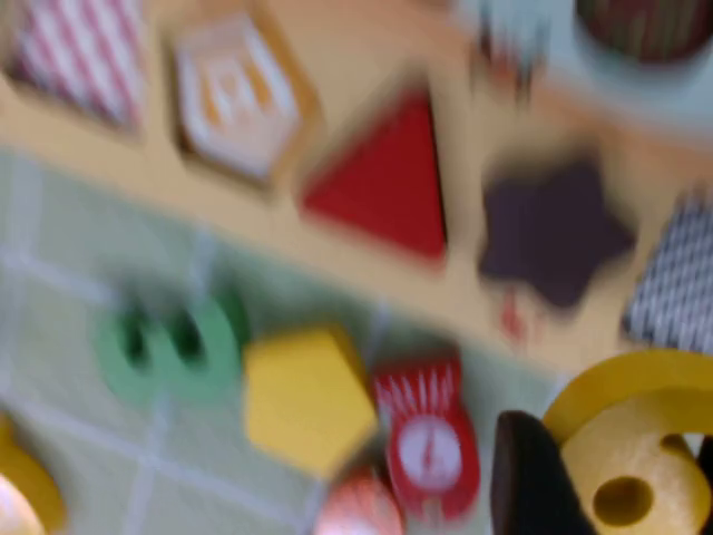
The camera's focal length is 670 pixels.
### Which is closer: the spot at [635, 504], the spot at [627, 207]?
the spot at [635, 504]

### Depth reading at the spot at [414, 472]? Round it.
approximately 18 centimeters

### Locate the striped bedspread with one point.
not in this picture

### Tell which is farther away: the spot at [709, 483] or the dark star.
the dark star

